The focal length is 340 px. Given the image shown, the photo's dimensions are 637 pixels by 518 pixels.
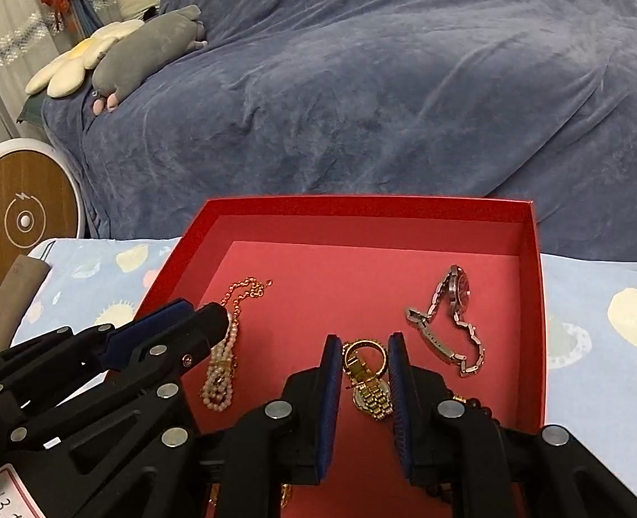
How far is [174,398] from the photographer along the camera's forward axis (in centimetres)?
8.5

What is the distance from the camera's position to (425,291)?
0.692ft

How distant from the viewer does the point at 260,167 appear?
2.424 feet

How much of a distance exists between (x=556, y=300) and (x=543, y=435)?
152mm

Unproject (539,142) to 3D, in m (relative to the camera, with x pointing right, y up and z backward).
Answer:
(0.375, 0.203, -0.479)

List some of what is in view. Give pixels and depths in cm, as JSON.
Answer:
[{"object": "gold watch", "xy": [369, 382], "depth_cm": 18.0}]

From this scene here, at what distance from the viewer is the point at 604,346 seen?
0.484ft

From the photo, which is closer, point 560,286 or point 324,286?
point 560,286

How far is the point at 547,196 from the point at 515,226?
461 millimetres

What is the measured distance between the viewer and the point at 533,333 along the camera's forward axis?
0.451 ft

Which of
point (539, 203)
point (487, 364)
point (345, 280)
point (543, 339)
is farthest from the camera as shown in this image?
point (539, 203)

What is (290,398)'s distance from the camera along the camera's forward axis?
0.090 m

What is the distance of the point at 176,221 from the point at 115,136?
0.321 metres

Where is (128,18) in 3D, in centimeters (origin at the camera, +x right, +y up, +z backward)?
(-95.6, 111.5, -115.0)

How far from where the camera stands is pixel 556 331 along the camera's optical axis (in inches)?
6.50

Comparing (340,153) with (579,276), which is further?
(340,153)

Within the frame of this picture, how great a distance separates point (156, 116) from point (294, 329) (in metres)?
0.771

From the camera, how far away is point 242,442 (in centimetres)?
6.9
